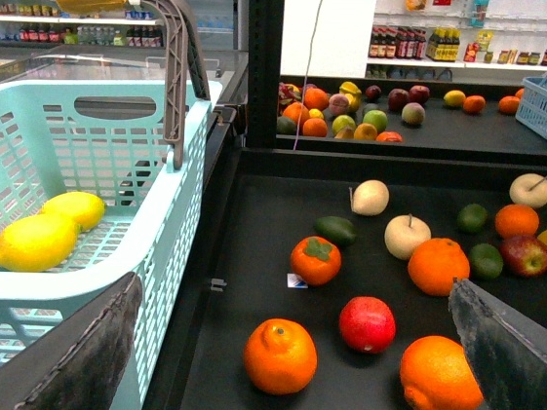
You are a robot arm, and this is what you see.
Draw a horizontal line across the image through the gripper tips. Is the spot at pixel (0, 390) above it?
No.
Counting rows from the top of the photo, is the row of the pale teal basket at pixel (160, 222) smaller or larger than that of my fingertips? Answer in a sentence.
The row number is smaller for the pale teal basket at pixel (160, 222).
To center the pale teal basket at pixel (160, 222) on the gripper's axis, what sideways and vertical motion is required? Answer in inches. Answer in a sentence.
In the tool frame, pointing the fingers straight at the pale teal basket at pixel (160, 222) calls for a shift of 3 inches left and 2 inches down.
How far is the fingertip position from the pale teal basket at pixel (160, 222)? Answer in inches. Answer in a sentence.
The separation between the fingertips and the pale teal basket at pixel (160, 222) measures 5 inches.
